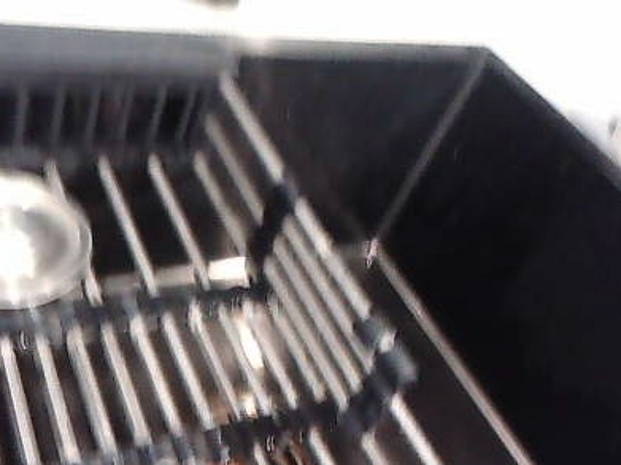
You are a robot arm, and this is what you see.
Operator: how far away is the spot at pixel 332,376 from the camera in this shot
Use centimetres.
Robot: 35.7 centimetres
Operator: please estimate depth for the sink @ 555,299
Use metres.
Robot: 0.541 metres
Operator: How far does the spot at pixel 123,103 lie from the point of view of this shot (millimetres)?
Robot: 408 millimetres
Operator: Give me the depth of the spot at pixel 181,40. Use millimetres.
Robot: 425 millimetres
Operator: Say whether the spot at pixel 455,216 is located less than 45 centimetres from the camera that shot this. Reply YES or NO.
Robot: NO
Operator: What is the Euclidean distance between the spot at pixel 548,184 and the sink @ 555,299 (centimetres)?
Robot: 8.3 centimetres
